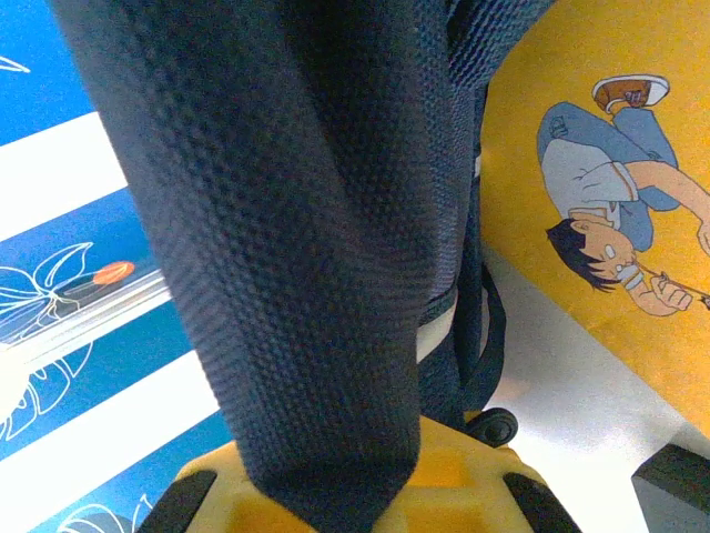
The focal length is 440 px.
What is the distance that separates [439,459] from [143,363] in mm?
737

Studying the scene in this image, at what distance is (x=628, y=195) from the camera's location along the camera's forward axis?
0.511 feet

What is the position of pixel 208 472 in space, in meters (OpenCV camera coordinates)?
(-0.021, 0.030, 0.063)

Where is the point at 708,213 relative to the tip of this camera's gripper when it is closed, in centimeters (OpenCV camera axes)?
(11.0, -5.0, 4.1)

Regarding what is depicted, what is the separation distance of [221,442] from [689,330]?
67.1 cm

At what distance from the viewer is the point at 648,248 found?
0.159 meters

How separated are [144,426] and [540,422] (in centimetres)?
60.5

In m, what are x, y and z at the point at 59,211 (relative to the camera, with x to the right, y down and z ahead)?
(-0.323, -0.061, 0.475)

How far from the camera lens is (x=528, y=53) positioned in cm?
15.9

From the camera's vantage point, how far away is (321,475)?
0.062 metres

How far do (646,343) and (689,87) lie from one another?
4.20 inches

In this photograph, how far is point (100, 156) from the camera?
17.42 inches

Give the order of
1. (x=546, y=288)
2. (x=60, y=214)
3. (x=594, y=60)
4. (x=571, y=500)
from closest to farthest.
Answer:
(x=594, y=60)
(x=546, y=288)
(x=571, y=500)
(x=60, y=214)

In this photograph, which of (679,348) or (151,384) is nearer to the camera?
(679,348)

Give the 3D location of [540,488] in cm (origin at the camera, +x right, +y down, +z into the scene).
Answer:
(2.6, 3.1, 6.0)

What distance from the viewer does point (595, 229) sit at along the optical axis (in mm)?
176

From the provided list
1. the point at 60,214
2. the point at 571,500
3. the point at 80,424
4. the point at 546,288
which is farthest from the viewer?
the point at 80,424

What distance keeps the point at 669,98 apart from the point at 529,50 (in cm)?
5.1

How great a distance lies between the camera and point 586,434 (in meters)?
0.266

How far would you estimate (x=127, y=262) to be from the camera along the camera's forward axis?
2.122ft

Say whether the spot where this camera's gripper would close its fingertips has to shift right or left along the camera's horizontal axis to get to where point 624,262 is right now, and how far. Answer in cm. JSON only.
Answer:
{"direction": "right", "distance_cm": 10.7}

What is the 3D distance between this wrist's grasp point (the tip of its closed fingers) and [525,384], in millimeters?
243

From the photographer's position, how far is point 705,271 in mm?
145

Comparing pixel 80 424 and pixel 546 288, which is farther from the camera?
pixel 80 424

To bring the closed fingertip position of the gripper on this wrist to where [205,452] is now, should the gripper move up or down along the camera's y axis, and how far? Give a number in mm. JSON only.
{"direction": "down", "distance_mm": 257}

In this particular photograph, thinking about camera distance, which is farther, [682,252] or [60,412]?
[60,412]

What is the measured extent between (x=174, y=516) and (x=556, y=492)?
14.67 inches
